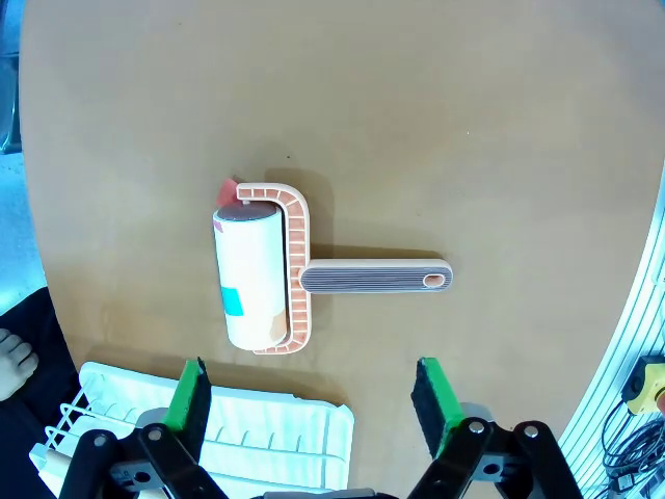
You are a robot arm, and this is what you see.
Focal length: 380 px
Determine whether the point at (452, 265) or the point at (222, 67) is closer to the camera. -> the point at (222, 67)
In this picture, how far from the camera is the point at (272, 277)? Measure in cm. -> 27cm
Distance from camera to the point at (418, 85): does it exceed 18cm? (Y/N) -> Y
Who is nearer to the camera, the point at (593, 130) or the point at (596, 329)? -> the point at (593, 130)
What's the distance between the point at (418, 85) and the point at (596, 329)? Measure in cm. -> 28cm
